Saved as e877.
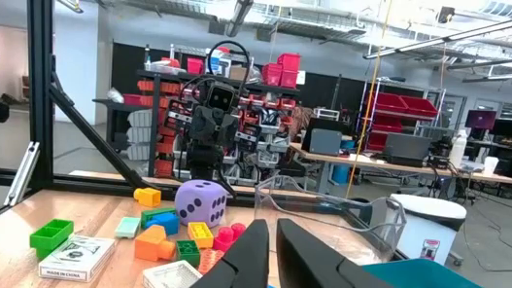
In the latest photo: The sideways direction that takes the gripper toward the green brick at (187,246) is left.
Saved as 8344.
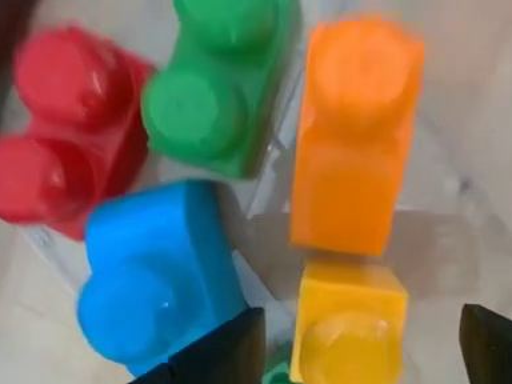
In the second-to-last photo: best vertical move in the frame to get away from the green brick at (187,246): up
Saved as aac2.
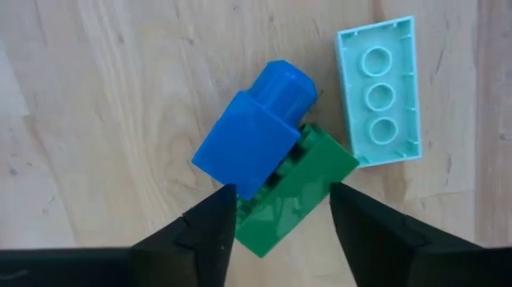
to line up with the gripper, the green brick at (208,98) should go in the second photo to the right.
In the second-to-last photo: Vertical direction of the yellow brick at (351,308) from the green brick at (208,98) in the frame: down
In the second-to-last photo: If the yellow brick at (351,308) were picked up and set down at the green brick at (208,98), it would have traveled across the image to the left.
